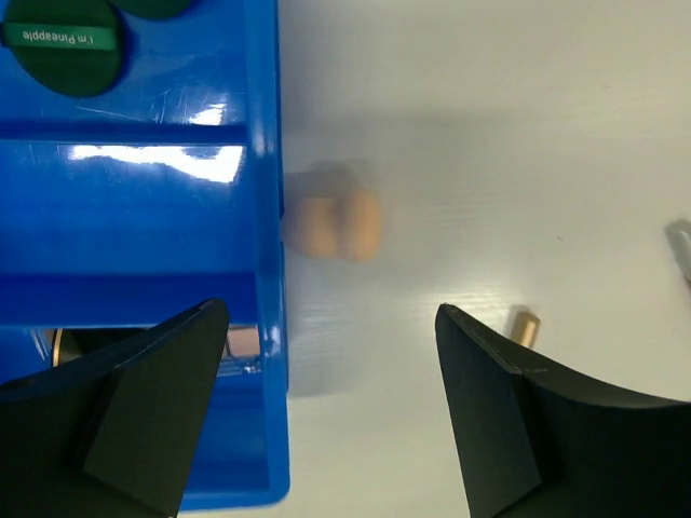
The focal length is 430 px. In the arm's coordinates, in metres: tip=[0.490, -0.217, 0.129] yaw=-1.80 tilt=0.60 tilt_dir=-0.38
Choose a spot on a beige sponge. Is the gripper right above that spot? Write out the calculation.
Beige sponge: at (333, 226)
Spot straight below the gripper: (317, 238)
Offset right in the image ≈ 0.010 m
Offset up in the image ≈ 0.007 m
Image right, in the arm's axes = (cos(yaw), sin(yaw)) = (cos(-1.80), sin(-1.80)) = (-0.227, -0.974)
Image up, in the arm's axes = (-sin(yaw), cos(yaw)) = (0.974, -0.227)
Move = offset right · image right + offset up · image up = 0.010 · (-0.227, -0.974) + 0.007 · (0.974, -0.227) = (0.005, -0.011) m
New position = tip + move = (0.490, -0.217) + (0.005, -0.011) = (0.495, -0.228) m
Distance to move = √(0.005² + (-0.011)²) = 0.012 m
Lined up (within 0.02 m)? 0.012 < 0.02, so yes
